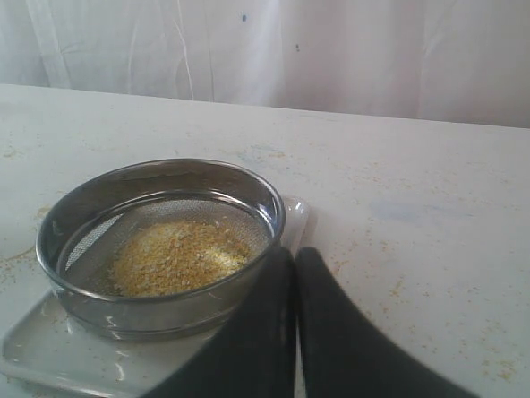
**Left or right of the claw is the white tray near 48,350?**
Left.

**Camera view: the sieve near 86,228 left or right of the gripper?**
Left.

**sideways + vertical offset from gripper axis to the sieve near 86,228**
19.2 centimeters left, 13.5 centimeters down.

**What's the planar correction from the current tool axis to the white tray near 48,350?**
17.3 centimeters left, 16.8 centimeters down.

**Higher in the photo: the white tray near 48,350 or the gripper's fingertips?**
The gripper's fingertips.

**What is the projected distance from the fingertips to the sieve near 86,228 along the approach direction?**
28.5 centimeters.

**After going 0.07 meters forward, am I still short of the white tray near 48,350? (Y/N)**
Y.

